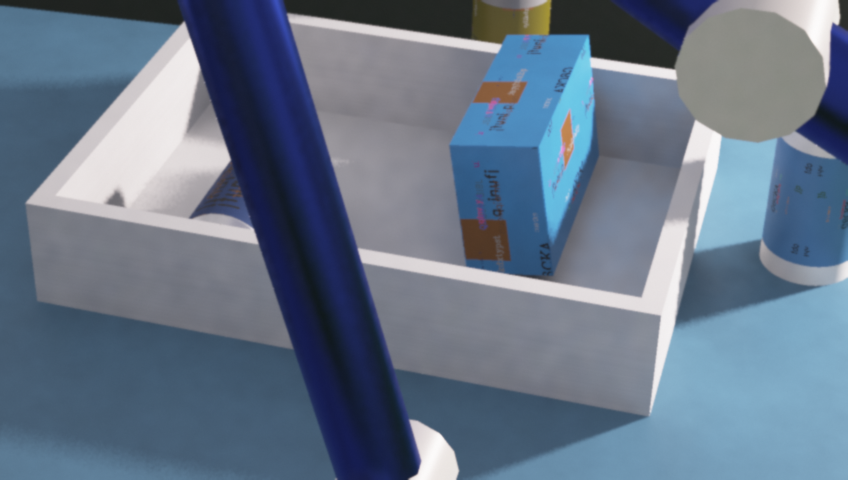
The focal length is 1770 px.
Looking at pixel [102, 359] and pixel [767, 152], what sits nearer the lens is pixel [102, 359].
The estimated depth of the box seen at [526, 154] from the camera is 1118 mm.
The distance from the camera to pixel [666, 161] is 1298 mm.
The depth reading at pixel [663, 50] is 1708 mm.
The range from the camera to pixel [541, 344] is 1057 mm.
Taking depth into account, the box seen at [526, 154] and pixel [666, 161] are 212 mm apart.
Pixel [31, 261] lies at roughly 1185 mm from the camera.
